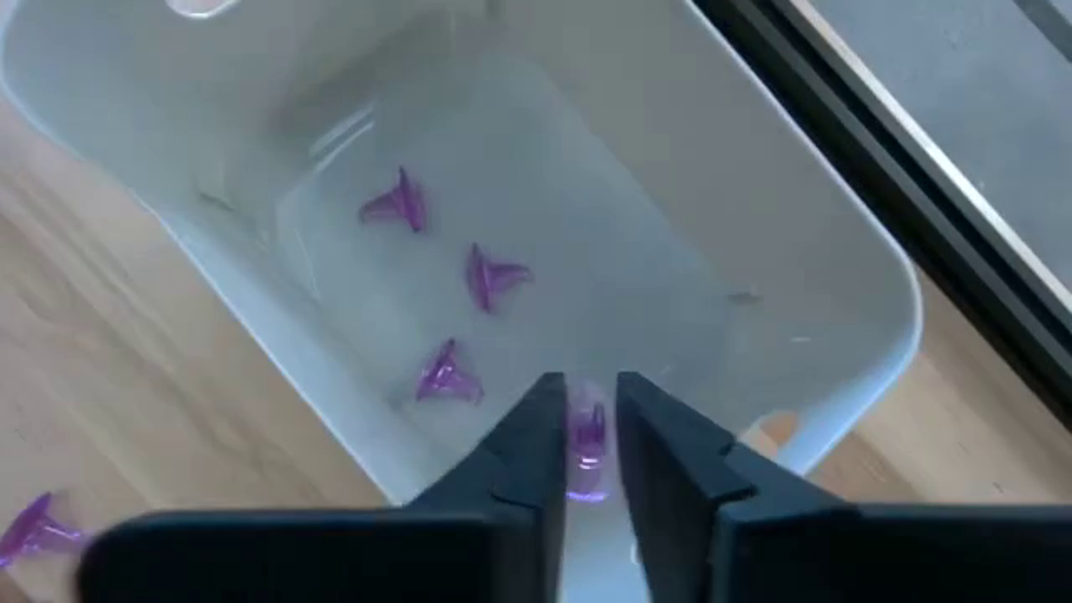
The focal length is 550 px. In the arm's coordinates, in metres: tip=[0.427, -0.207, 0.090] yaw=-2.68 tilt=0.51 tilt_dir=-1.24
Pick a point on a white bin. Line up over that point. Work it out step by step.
White bin: pixel (804, 252)
Where the gripper would land: (555, 389)
Error right in the picture ≈ 0.068 m
Error up in the picture ≈ 0.040 m
Picture right, in the arm's axes = (cos(yaw), sin(yaw)) = (cos(-2.68), sin(-2.68)) = (-0.895, -0.445)
Picture up, in the arm's axes = (-sin(yaw), cos(yaw)) = (0.445, -0.895)
Move = error right × picture right + error up × picture up = 0.068 × (-0.895, -0.445) + 0.040 × (0.445, -0.895) = (-0.043, -0.066) m
Target = tip + move = (0.427, -0.207) + (-0.043, -0.066) = (0.384, -0.273) m
Distance to move = √((-0.043)² + (-0.066)²) = 0.079 m
Lined up before the move (within 0.02 m)? 0.079 ≥ 0.02, so no
